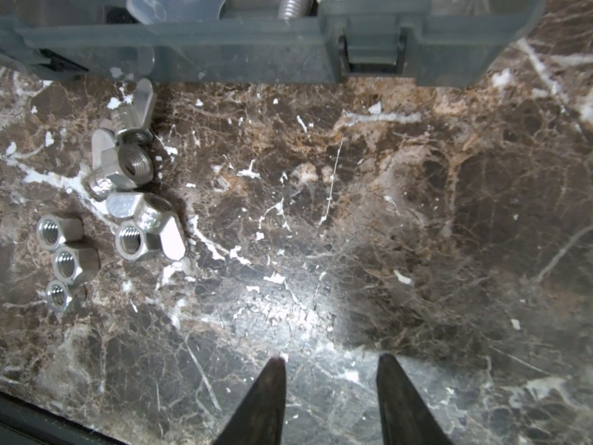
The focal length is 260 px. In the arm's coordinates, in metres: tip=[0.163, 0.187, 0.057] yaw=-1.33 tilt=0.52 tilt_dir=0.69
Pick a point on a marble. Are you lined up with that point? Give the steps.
Marble: at (467, 232)
Spot straight below the gripper: (351, 321)
Offset right in the picture ≈ 0.059 m
Offset up in the picture ≈ 0.046 m
Picture right, in the arm's axes = (cos(yaw), sin(yaw)) = (cos(-1.33), sin(-1.33)) = (0.238, -0.971)
Picture up, in the arm's axes = (-sin(yaw), cos(yaw)) = (0.971, 0.238)
Move = offset right * picture right + offset up * picture up = 0.059 * (0.238, -0.971) + 0.046 * (0.971, 0.238) = (0.059, -0.046) m
New position = tip + move = (0.163, 0.187) + (0.059, -0.046) = (0.222, 0.141) m
Length of the move = sqrt(0.059^2 + (-0.046)^2) = 0.075 m
Lined up (within 0.02 m)? 0.075 >= 0.02, so no
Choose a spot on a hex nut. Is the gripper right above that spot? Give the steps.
Hex nut: at (64, 296)
Spot straight below the gripper: (351, 321)
Offset right in the picture ≈ -0.207 m
Offset up in the picture ≈ 0.003 m
Picture right, in the arm's axes = (cos(yaw), sin(yaw)) = (cos(-1.33), sin(-1.33)) = (0.238, -0.971)
Picture up, in the arm's axes = (-sin(yaw), cos(yaw)) = (0.971, 0.238)
Move = offset right * picture right + offset up * picture up = -0.207 * (0.238, -0.971) + 0.003 * (0.971, 0.238) = (-0.046, 0.202) m
New position = tip + move = (0.163, 0.187) + (-0.046, 0.202) = (0.117, 0.389) m
Length of the move = sqrt((-0.046)^2 + 0.202^2) = 0.207 m
Lined up (within 0.02 m)? 0.207 >= 0.02, so no
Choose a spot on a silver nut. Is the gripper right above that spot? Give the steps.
Silver nut: at (59, 229)
Spot straight below the gripper: (351, 321)
Offset right in the picture ≈ -0.195 m
Offset up in the picture ≈ 0.049 m
Picture right, in the arm's axes = (cos(yaw), sin(yaw)) = (cos(-1.33), sin(-1.33)) = (0.238, -0.971)
Picture up, in the arm's axes = (-sin(yaw), cos(yaw)) = (0.971, 0.238)
Move = offset right * picture right + offset up * picture up = -0.195 * (0.238, -0.971) + 0.049 * (0.971, 0.238) = (0.001, 0.201) m
New position = tip + move = (0.163, 0.187) + (0.001, 0.201) = (0.164, 0.388) m
Length of the move = sqrt(0.001^2 + 0.201^2) = 0.201 m
Lined up (within 0.02 m)? 0.201 >= 0.02, so no
